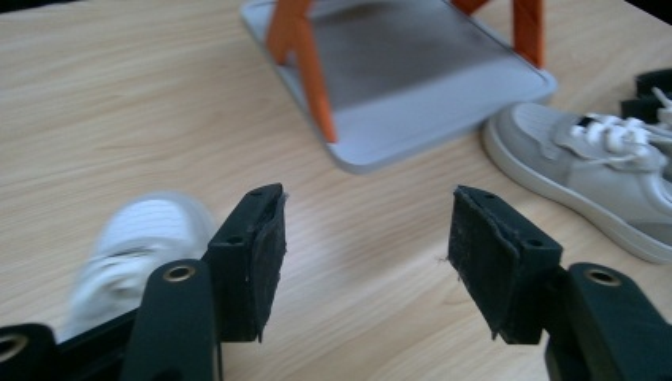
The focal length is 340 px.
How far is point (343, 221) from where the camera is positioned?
0.245 m

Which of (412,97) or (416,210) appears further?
(412,97)

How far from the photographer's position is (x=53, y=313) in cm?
19.8

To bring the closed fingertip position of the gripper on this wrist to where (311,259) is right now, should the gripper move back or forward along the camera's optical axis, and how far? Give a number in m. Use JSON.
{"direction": "forward", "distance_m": 0.115}

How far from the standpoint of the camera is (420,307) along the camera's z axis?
0.214 m

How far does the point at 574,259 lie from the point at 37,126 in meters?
0.423

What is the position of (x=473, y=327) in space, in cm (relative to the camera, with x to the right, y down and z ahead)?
(8.4, 8.4, 20.8)

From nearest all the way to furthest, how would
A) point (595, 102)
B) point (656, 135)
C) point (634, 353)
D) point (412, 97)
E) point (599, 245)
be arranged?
point (634, 353)
point (656, 135)
point (599, 245)
point (412, 97)
point (595, 102)

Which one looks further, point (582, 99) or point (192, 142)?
point (582, 99)

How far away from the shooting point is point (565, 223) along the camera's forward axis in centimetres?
25.4

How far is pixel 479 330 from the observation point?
0.679 feet

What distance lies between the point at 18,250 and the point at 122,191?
6.8 cm

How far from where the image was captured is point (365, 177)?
0.877ft

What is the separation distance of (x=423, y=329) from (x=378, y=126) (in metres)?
0.161

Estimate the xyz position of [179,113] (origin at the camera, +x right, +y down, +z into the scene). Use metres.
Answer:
(-0.133, -0.066, 0.294)

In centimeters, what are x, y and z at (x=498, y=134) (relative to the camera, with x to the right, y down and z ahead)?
(13.0, -4.4, 27.0)

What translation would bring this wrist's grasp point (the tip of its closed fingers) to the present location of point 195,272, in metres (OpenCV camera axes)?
(-0.038, 0.010, -0.045)

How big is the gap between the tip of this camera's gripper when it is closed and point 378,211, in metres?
0.140

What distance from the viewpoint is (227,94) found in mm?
310

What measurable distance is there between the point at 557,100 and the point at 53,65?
1.587 ft

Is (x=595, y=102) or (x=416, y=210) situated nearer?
(x=416, y=210)

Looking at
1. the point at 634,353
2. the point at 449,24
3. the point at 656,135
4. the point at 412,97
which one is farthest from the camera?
the point at 449,24

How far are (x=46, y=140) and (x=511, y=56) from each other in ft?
1.416

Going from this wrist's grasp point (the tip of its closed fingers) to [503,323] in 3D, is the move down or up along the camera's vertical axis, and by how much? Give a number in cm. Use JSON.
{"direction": "down", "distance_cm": 2.3}

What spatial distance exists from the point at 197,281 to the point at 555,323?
7.2 cm

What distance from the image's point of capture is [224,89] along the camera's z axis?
314 millimetres

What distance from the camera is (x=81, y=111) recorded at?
288 millimetres
